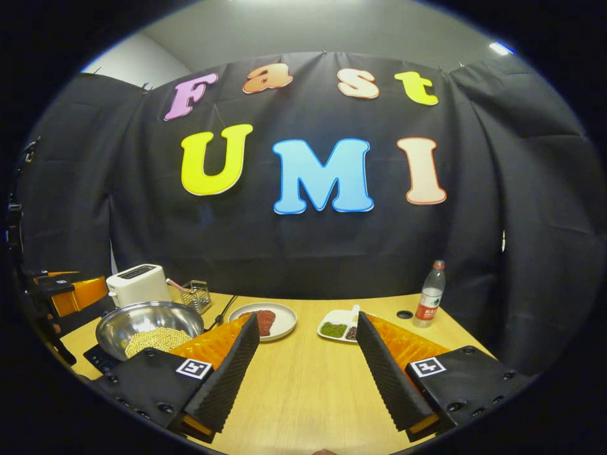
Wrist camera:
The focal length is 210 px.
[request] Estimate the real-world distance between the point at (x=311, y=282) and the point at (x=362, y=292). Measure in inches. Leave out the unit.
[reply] 8.1
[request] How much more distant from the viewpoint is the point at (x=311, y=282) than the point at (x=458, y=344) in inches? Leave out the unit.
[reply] 16.6
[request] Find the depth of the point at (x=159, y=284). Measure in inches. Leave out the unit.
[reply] 21.6
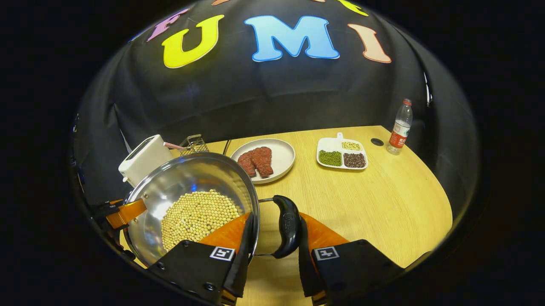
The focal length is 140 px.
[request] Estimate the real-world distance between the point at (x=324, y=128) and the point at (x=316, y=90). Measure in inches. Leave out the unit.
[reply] 8.1
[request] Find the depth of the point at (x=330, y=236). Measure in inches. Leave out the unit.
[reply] 3.3
